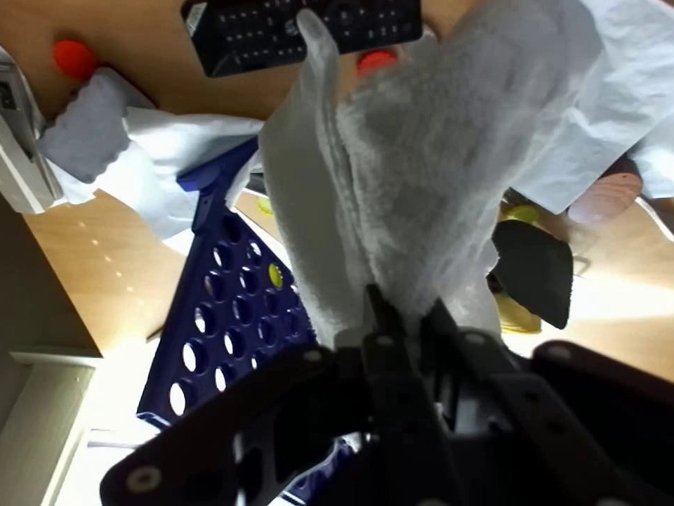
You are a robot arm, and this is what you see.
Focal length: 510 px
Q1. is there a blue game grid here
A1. yes

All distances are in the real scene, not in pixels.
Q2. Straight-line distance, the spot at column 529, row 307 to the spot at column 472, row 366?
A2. 0.386 meters

